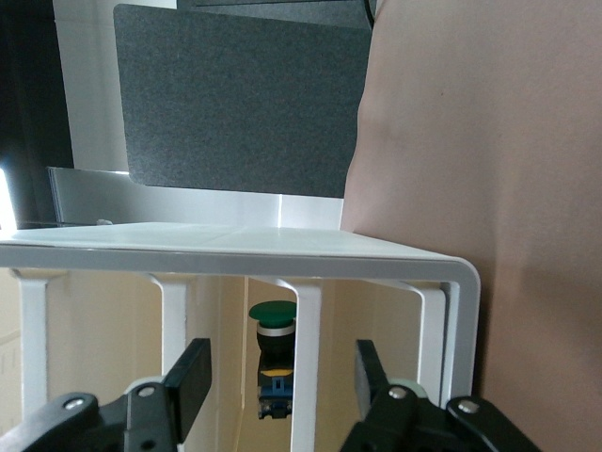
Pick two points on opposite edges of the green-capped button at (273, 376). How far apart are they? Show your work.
Real span: about 8.2 cm
Endpoints: (273, 300), (273, 418)
Span in the image = 418 - 300 = 118 px
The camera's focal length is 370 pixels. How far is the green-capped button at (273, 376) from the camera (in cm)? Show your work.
Depth = focal length * real span / span in the image = 370 * 8.2 / 118 = 25.7 cm
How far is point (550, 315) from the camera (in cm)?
14.5
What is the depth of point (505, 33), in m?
0.188
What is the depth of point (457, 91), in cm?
23.8
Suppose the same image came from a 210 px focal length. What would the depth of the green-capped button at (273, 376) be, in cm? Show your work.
Depth = focal length * real span / span in the image = 210 * 8.2 / 118 = 14.6 cm
